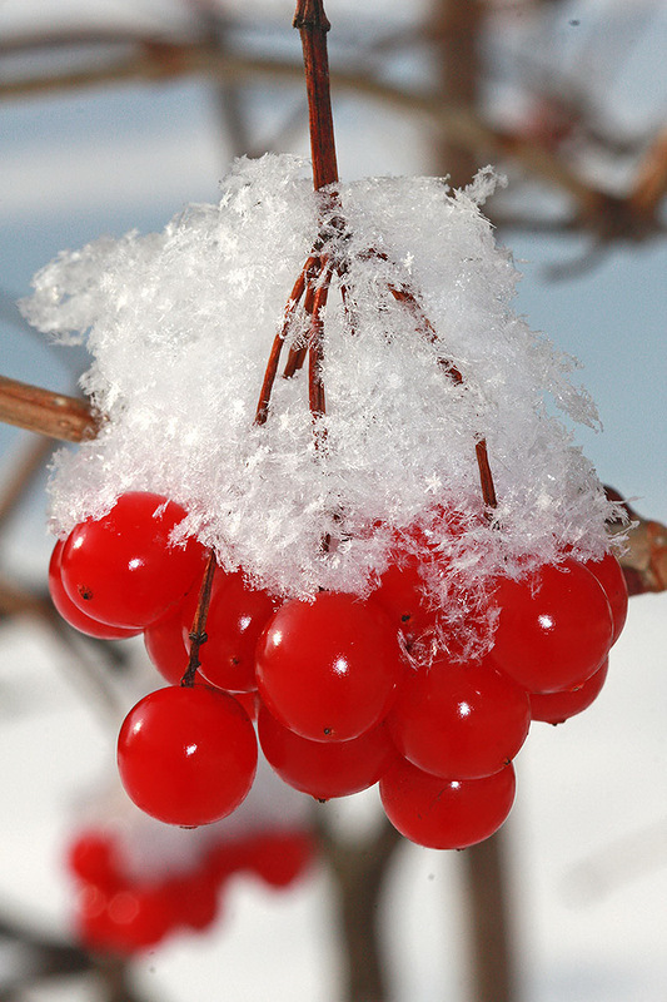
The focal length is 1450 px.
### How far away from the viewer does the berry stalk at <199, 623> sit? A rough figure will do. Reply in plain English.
101 mm.

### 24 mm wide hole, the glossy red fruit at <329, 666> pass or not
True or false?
True

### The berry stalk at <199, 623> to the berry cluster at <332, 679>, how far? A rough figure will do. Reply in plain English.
11 mm

